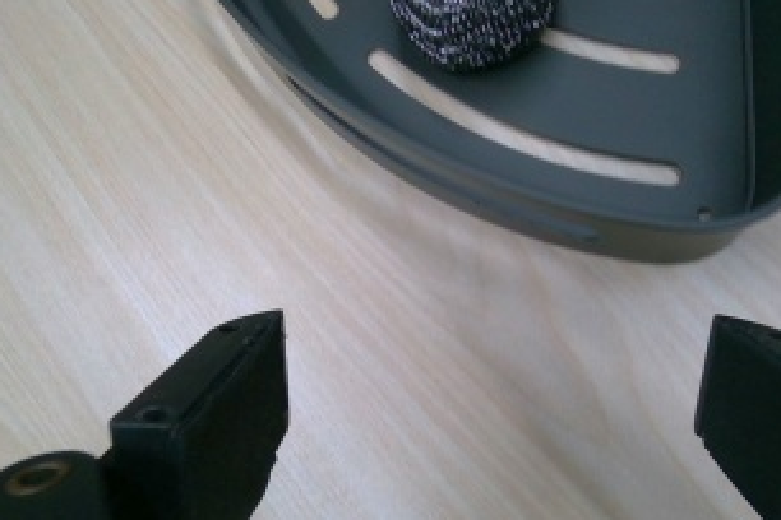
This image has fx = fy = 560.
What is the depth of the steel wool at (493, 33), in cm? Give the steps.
Physical size ≈ 4.5 cm
Edge pixels: (407, 33), (542, 33)
Size in the image = 542 − 407 = 135 px
Depth = focal length × physical size ÷ size in the image = 560 × 4.5 ÷ 135 = 18.7 cm
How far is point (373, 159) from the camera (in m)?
0.194
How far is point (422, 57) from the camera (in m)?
0.201
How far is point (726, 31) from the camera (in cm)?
18.9
